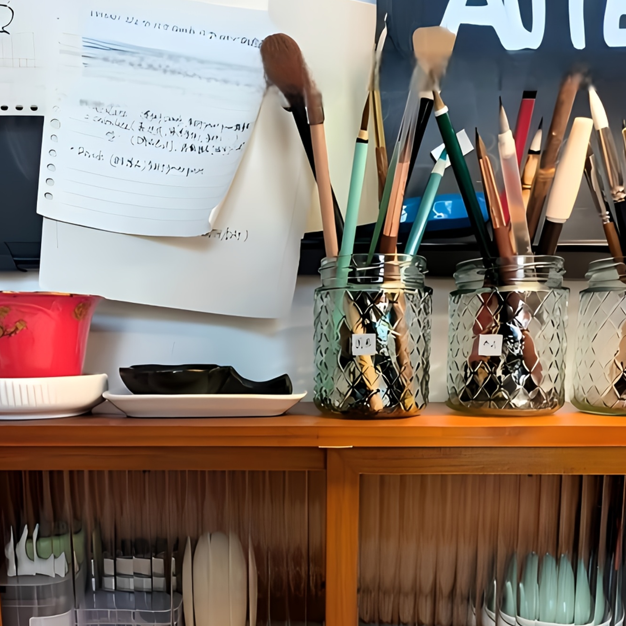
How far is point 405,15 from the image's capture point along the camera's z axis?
0.80 meters

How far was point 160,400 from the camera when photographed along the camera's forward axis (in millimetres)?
611

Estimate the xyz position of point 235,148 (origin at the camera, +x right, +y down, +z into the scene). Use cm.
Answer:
(-7, -15, 79)

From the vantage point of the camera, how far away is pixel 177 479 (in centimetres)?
67

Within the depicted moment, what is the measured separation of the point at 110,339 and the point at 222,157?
8.4 inches

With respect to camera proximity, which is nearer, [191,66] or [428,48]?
[428,48]

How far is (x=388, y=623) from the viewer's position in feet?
2.12

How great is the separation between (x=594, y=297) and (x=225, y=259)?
34cm

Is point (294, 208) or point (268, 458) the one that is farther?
point (294, 208)

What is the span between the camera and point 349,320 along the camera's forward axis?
65 centimetres

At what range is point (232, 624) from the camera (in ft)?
2.14

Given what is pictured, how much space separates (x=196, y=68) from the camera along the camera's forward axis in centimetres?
80

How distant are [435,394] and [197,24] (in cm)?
42

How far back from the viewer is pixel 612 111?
788mm

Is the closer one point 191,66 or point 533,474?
point 533,474

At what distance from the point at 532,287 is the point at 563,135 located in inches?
5.5

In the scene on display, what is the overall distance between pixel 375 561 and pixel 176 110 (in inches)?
18.2

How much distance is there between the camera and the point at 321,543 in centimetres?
66

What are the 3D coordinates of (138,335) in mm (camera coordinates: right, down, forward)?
(-178, 27, 815)

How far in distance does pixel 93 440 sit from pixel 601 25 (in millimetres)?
597

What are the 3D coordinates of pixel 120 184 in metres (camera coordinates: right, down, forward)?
(-0.19, -0.12, 0.79)
